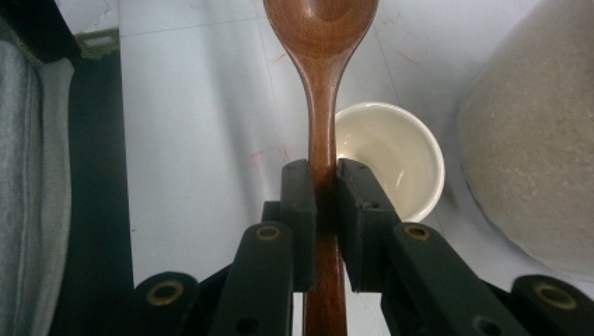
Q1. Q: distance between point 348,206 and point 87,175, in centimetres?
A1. I get 26 centimetres.

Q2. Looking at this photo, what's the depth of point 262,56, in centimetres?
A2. 24 centimetres.

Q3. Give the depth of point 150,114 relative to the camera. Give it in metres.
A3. The depth is 0.22 metres.

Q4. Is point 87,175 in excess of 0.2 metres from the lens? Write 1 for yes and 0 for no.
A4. 1

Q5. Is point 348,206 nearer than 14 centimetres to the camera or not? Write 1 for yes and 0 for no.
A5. 1

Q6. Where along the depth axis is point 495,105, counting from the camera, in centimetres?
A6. Around 16 centimetres.

